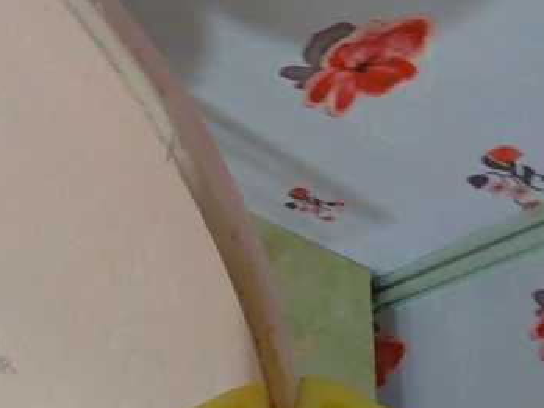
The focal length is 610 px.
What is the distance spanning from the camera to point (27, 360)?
136mm

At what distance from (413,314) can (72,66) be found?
26.61 inches

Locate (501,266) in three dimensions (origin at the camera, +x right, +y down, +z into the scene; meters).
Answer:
(0.244, 0.066, 0.650)

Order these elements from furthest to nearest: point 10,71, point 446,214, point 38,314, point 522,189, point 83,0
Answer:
point 446,214 → point 522,189 → point 38,314 → point 10,71 → point 83,0

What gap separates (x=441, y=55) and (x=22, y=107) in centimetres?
40.5

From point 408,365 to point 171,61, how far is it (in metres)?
0.441

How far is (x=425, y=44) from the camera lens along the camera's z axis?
0.446 m

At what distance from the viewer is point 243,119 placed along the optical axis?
51.9 centimetres

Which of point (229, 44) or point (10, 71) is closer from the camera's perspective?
point (10, 71)

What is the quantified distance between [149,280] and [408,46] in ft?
1.262

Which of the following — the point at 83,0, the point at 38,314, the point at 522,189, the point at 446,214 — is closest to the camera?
the point at 83,0

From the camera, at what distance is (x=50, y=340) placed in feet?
0.426

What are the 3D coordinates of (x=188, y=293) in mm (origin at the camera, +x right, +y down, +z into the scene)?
(-14, 15, 105)

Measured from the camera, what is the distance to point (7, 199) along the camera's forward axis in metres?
0.113

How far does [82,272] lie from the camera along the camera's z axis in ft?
0.379

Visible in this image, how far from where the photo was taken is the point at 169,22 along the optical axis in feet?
1.433

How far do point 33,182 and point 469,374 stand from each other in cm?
60.9

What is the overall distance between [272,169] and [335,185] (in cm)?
6.4

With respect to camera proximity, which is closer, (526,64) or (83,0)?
(83,0)

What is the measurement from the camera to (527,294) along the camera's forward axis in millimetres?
616

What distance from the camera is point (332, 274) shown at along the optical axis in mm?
679

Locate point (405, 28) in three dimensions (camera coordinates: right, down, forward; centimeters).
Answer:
(9.7, -12.7, 43.4)

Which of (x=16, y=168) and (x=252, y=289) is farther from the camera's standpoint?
(x=16, y=168)
